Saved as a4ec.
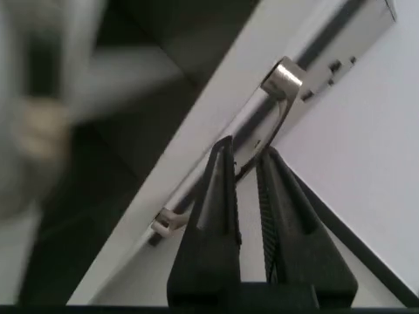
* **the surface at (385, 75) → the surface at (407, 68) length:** 6.2 cm
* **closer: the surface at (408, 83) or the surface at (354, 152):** The surface at (408, 83)
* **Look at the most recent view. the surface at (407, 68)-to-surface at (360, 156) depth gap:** 15.8 cm
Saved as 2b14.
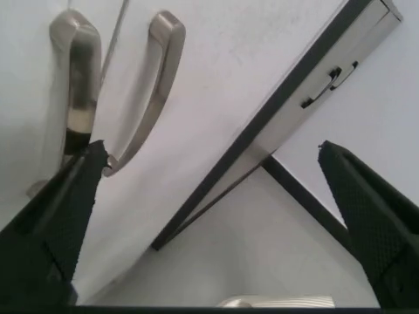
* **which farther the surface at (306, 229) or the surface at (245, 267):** The surface at (306, 229)
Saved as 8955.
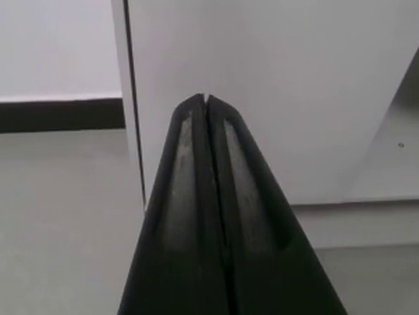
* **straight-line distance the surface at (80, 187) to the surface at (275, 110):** 36.7 cm
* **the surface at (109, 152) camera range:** 68.8 cm
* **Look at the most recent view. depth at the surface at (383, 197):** 54.4 cm
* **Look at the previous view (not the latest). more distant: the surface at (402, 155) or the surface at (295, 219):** The surface at (295, 219)
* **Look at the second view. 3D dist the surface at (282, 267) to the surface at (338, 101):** 61.4 cm
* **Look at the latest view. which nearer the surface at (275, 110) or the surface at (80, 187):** The surface at (275, 110)
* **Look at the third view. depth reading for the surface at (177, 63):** 33.9 cm
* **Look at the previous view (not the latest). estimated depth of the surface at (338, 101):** 103.8 cm
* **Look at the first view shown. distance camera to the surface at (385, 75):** 90.3 cm
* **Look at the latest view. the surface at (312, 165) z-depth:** 46.0 cm
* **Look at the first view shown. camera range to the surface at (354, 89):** 96.3 cm
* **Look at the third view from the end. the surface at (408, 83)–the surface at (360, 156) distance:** 28.6 cm
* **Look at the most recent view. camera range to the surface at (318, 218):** 64.1 cm
